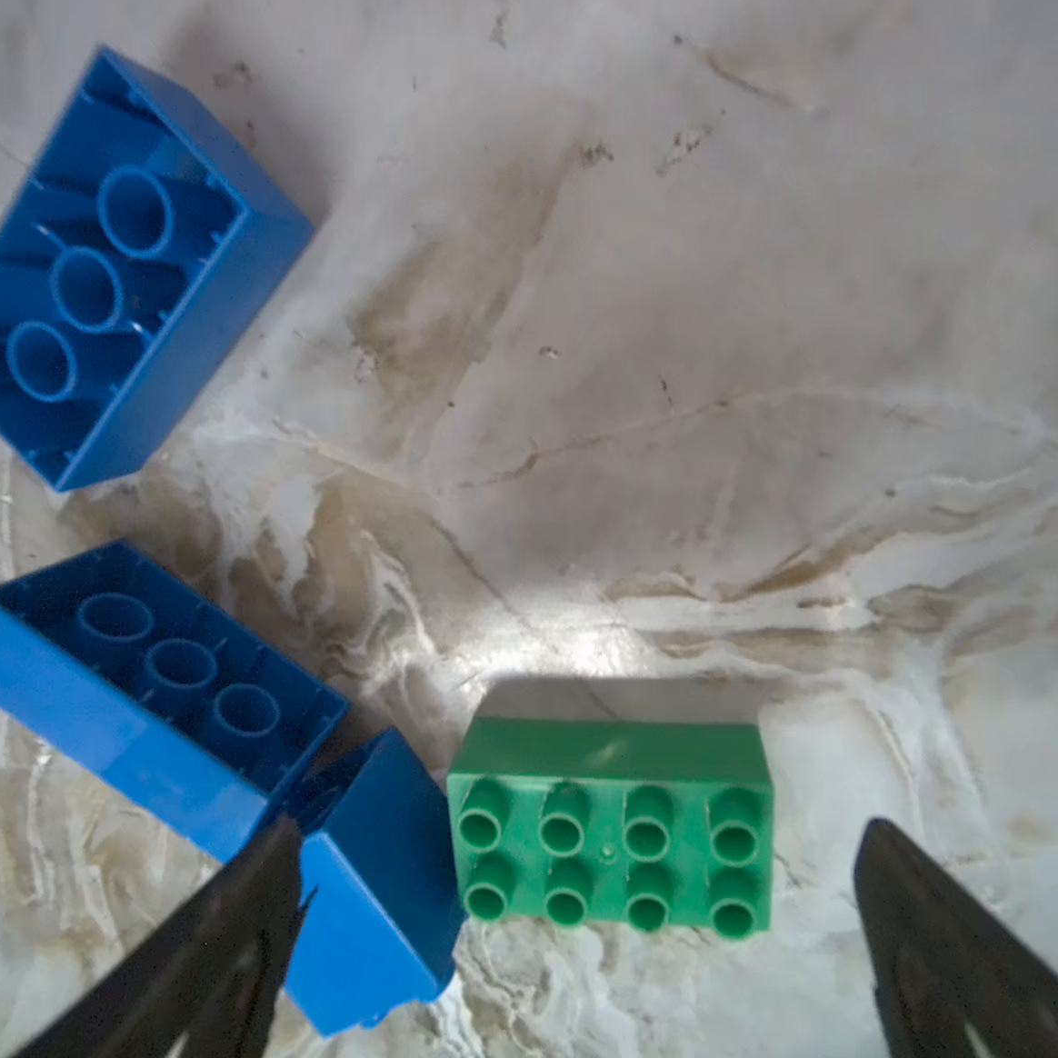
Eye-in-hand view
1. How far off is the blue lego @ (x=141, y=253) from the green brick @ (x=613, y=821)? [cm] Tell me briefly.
The distance from the green brick @ (x=613, y=821) to the blue lego @ (x=141, y=253) is 13 cm.
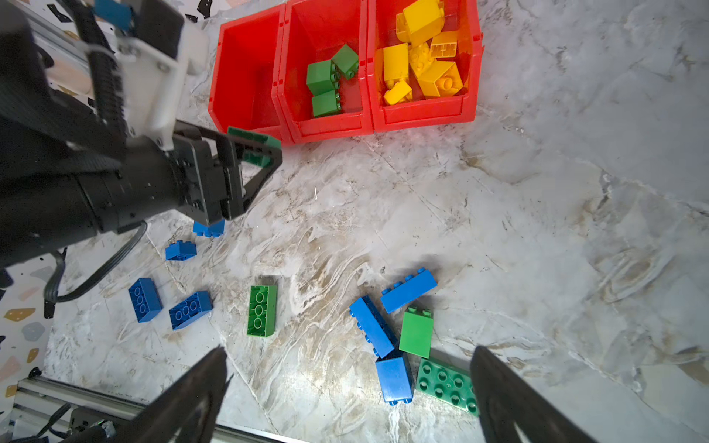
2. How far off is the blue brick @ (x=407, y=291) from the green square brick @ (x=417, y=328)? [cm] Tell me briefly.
The distance from the green square brick @ (x=417, y=328) to the blue brick @ (x=407, y=291) is 4 cm.
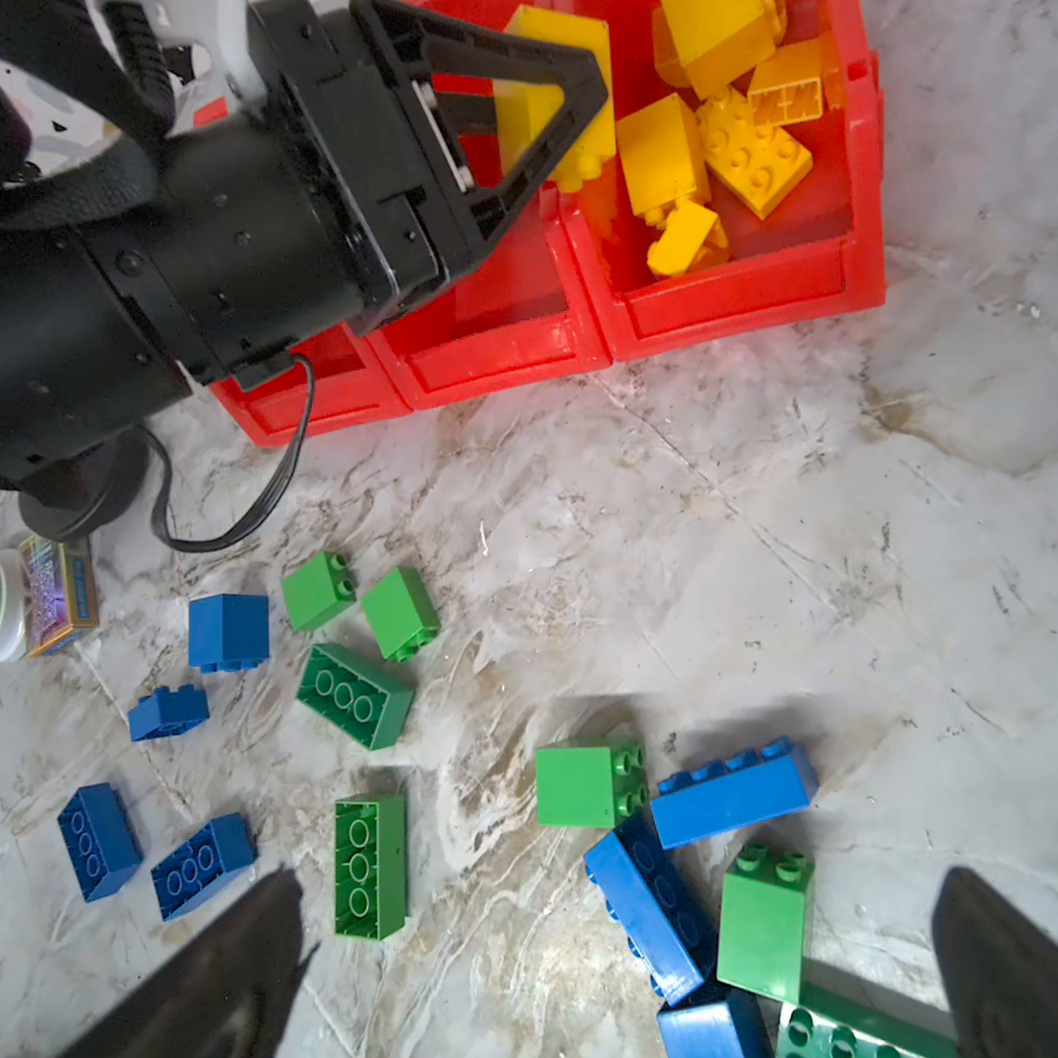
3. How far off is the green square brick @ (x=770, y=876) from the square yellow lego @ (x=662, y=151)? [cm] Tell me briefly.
The distance from the square yellow lego @ (x=662, y=151) to the green square brick @ (x=770, y=876) is 29 cm.
